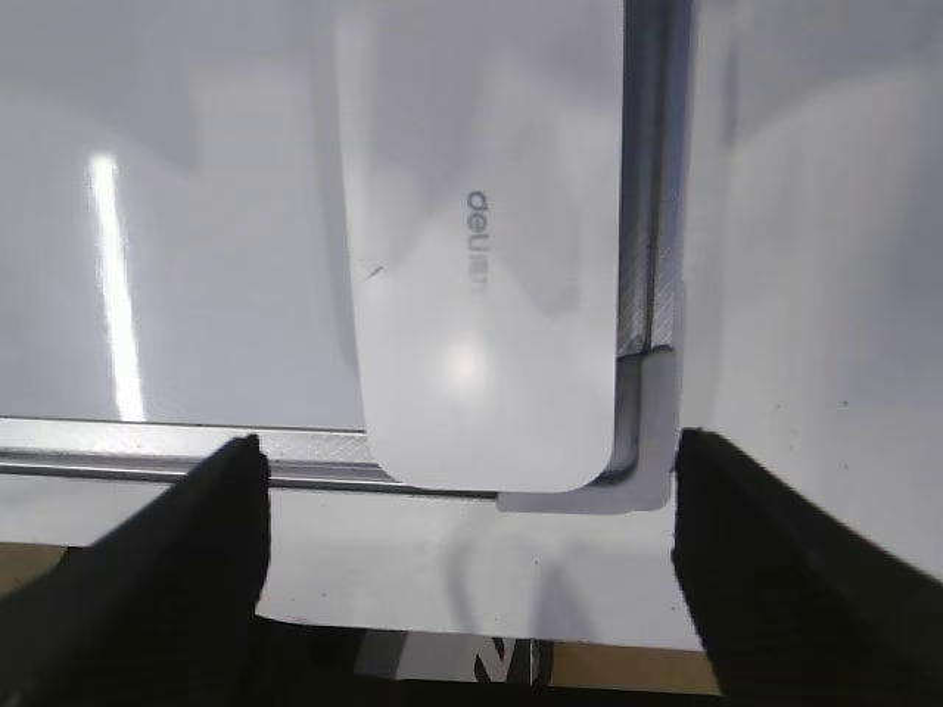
Operator: Move the end effector until it points at the eraser at (x=478, y=223) — how far in each direction, sideways and vertical? (in cm)
Robot: Right by 0.3 cm, up by 2.7 cm
Operator: Along the gripper's pointing direction, how far is the fingertip plane from the eraser at (x=478, y=223)? (in cm)
Robot: 5.7 cm
